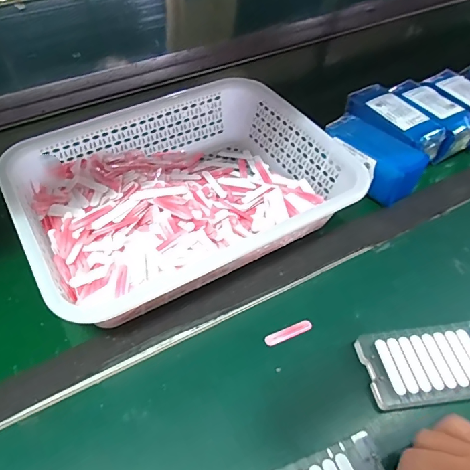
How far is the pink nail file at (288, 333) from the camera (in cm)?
41.1
